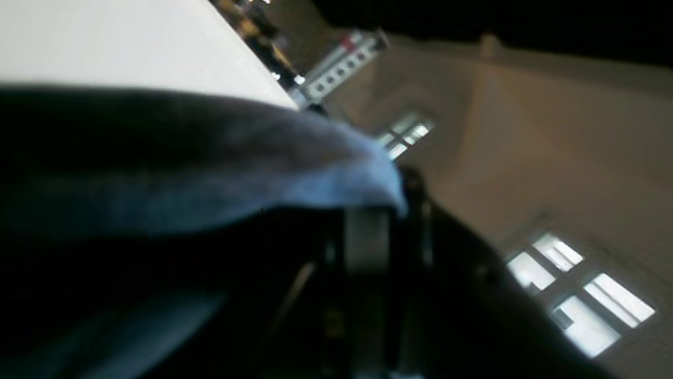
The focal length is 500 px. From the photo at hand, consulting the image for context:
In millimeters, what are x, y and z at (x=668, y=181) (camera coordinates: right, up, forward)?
(1441, 35, 2033)

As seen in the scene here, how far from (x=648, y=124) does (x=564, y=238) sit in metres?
0.60

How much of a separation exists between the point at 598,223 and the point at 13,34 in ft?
7.43

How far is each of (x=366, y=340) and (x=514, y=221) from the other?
251.5 cm

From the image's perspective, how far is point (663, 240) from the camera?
1.91 metres

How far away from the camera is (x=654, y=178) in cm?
210.5

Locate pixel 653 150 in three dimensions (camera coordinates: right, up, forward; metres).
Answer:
(1.365, 0.171, 2.034)

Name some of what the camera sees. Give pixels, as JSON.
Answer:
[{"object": "t-shirt", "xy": [72, 167]}]

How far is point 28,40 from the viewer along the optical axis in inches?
16.42

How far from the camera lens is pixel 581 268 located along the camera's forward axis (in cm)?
204.5

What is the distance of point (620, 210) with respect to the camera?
6.927ft

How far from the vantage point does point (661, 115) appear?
1.92 m

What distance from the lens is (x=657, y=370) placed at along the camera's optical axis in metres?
1.62

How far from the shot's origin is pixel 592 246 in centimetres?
208.5
